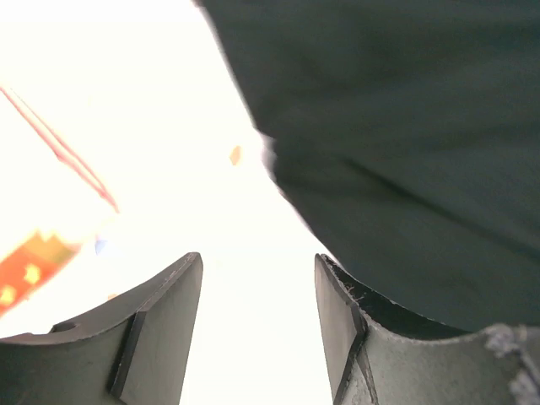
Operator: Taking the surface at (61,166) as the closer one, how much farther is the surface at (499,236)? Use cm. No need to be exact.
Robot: 4 cm
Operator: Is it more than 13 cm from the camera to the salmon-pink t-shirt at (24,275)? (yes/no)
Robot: yes
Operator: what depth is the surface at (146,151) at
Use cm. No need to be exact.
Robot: 21 cm
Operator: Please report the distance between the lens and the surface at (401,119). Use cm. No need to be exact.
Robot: 21 cm
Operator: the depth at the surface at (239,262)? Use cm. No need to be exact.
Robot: 23 cm
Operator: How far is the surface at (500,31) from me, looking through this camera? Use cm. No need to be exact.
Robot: 20 cm
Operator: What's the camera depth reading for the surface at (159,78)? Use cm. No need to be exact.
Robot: 20 cm
